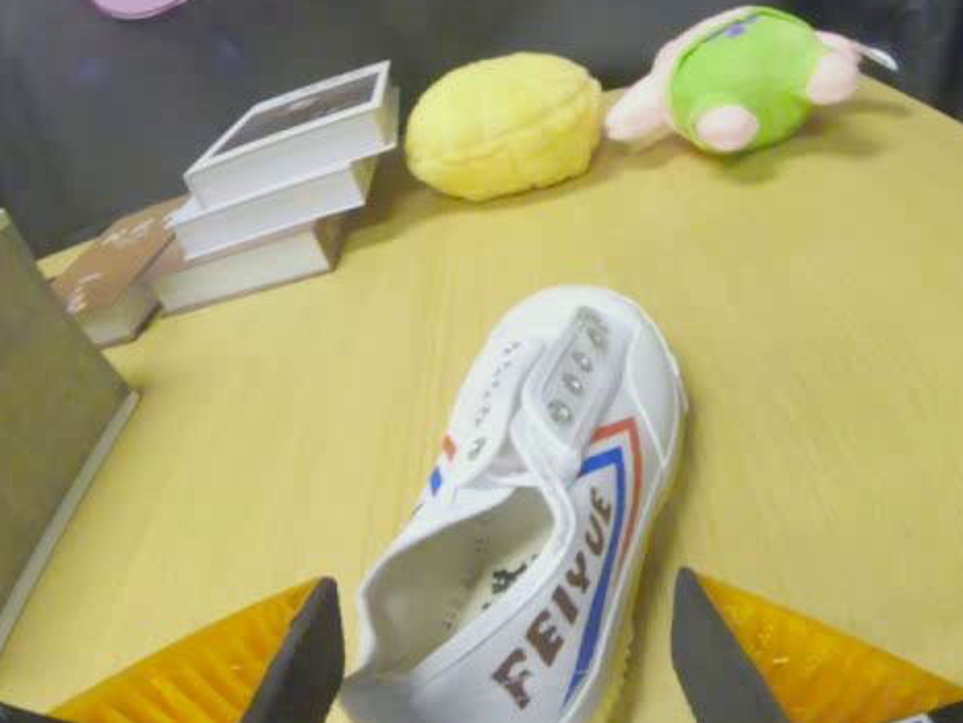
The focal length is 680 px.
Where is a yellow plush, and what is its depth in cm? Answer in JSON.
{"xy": [505, 116], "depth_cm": 50.3}
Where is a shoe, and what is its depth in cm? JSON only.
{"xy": [542, 422], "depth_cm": 21.6}
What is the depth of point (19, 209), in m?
1.03
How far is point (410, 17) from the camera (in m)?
0.88
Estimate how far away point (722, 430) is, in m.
0.28
